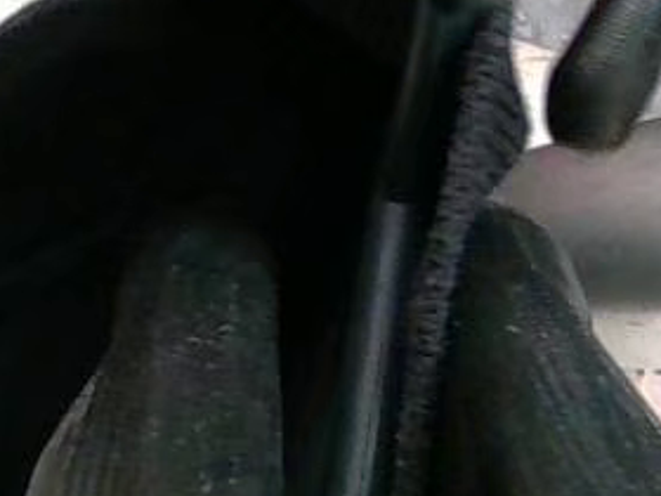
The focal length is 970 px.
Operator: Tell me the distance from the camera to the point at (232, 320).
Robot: around 67 mm
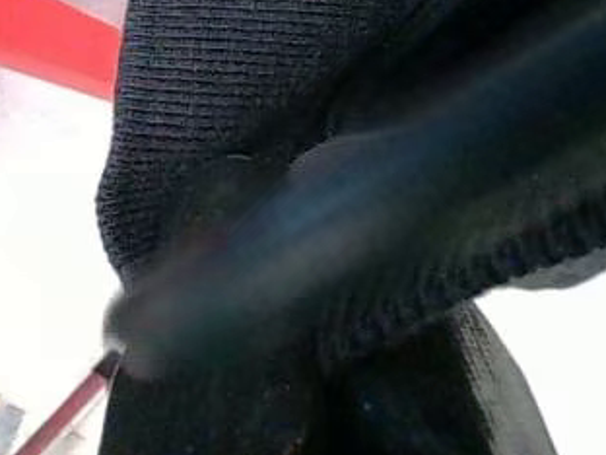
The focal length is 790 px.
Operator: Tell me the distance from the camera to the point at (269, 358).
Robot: around 64 mm
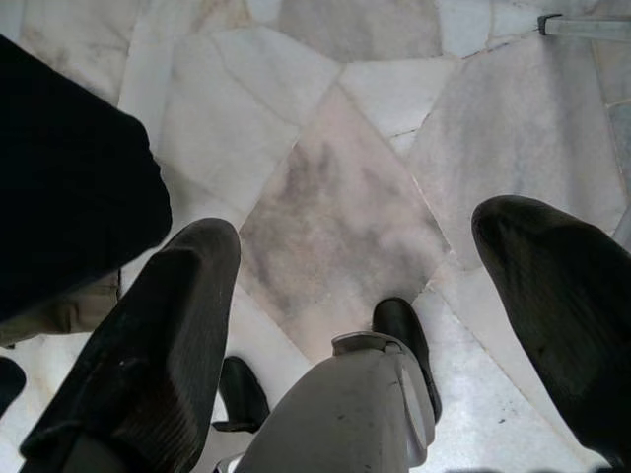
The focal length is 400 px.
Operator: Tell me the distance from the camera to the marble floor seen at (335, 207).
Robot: around 619 mm
